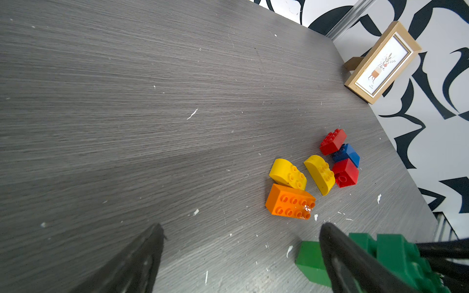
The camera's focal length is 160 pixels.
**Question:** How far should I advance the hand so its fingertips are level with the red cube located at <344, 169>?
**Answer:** 18.4cm

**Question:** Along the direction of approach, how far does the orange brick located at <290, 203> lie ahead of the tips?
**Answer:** 9.2cm

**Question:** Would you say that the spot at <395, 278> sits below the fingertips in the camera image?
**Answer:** yep

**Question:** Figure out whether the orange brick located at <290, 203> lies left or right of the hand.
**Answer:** right

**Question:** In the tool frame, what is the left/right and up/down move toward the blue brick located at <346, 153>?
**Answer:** right by 21.2cm, down by 7.9cm

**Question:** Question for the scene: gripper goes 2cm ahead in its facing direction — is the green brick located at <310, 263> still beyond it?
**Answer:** yep

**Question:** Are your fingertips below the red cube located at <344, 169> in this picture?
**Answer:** yep

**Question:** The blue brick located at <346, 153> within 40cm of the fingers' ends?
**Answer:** yep

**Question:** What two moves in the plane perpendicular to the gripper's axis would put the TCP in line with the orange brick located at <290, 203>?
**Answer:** right by 6.7cm, down by 7.4cm

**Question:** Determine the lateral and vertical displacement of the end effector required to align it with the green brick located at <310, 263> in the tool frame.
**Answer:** right by 8.5cm, down by 12.1cm

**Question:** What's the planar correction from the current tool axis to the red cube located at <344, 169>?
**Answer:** right by 19.3cm, down by 9.1cm

